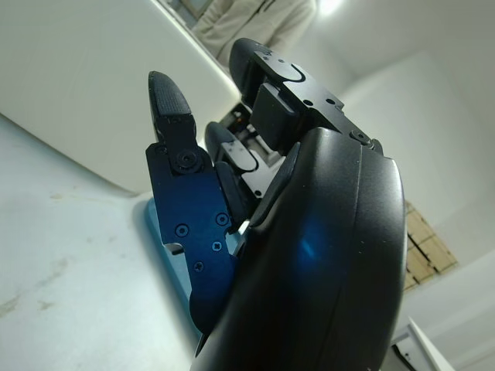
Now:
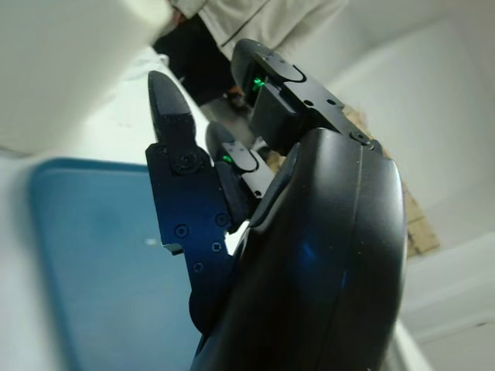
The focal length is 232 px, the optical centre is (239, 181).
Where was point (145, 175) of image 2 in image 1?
hidden
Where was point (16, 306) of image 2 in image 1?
[148, 288]
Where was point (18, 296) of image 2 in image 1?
[147, 280]
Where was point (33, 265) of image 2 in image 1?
[152, 256]
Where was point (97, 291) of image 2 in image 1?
hidden
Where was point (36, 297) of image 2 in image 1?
[159, 281]
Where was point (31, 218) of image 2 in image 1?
[142, 219]
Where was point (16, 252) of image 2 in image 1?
[139, 246]
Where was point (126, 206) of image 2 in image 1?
hidden
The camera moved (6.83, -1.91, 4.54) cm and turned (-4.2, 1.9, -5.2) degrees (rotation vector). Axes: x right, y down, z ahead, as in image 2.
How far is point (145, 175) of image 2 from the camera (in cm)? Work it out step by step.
In image 1: hidden, so can't triangulate
Estimated depth ≈ 32.1 cm
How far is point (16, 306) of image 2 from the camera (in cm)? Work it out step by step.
In image 1: (148, 288)
Lens distortion: too large to triangulate
Estimated depth ≈ 16.4 cm
